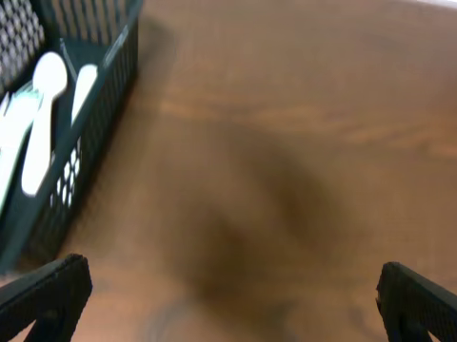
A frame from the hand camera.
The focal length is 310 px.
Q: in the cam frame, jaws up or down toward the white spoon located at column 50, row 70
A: up
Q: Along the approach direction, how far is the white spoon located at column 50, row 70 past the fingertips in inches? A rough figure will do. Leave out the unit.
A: 11
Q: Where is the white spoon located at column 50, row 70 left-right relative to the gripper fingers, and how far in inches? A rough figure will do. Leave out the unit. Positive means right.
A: -8
